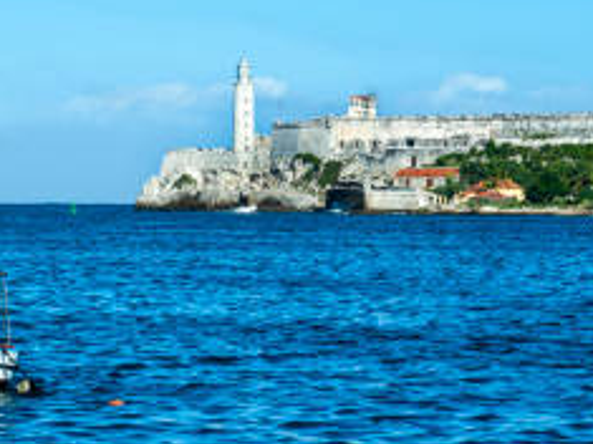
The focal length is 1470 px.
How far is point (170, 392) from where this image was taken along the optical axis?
1462 inches

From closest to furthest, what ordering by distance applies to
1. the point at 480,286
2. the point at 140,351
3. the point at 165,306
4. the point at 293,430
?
the point at 293,430
the point at 140,351
the point at 165,306
the point at 480,286

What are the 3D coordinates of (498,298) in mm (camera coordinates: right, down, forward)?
(9582, 3645, 71128)

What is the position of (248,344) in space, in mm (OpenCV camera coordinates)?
(-1612, 4071, 49227)

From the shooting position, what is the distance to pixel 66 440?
30060 millimetres

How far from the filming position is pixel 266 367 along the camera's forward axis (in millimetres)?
42694

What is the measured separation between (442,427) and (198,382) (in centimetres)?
947

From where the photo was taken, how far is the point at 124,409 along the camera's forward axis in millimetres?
34130

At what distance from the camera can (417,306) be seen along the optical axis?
65966 millimetres

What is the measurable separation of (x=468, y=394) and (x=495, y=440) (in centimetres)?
669

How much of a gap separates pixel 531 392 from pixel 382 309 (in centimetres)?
2696

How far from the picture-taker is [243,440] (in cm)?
2987

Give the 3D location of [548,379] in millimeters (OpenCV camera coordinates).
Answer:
(6704, 4190, 40018)

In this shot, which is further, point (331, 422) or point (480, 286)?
point (480, 286)

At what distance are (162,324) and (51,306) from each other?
10721mm

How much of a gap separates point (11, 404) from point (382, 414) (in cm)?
899

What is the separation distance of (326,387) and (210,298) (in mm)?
32641

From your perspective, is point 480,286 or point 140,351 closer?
point 140,351

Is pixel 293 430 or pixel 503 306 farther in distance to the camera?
pixel 503 306

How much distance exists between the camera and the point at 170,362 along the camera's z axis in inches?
1729

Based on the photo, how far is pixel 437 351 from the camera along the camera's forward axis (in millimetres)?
46952

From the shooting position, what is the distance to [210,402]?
35.3 m

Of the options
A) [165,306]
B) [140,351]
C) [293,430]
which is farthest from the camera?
[165,306]
